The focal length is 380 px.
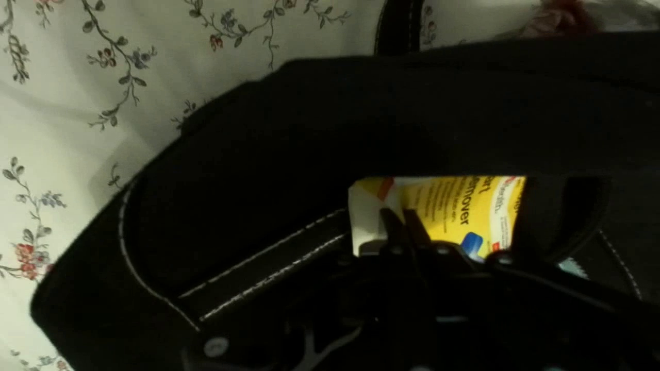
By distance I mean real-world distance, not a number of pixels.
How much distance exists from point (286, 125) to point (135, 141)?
13.1 centimetres

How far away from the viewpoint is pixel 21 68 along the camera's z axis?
214 mm

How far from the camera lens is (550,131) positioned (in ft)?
0.444

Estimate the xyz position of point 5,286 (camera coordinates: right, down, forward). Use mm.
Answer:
(-211, 63, 245)

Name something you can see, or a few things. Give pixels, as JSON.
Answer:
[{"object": "yellow box", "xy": [476, 204]}]

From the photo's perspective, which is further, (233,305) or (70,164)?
(70,164)

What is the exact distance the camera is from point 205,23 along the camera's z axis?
225mm

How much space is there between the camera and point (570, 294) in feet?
0.338

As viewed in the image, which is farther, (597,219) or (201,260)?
(597,219)

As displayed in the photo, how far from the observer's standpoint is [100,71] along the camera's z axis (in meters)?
0.223

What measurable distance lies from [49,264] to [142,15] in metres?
0.169

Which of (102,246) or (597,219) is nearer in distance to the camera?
(102,246)

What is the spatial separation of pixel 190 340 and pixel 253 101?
11.0 cm

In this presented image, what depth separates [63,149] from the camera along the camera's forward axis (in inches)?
9.01

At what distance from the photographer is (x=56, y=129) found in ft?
0.739

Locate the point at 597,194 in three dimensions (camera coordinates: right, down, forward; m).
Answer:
(0.152, 0.003, 0.218)

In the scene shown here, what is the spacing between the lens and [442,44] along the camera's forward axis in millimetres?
251

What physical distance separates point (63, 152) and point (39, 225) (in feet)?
0.167
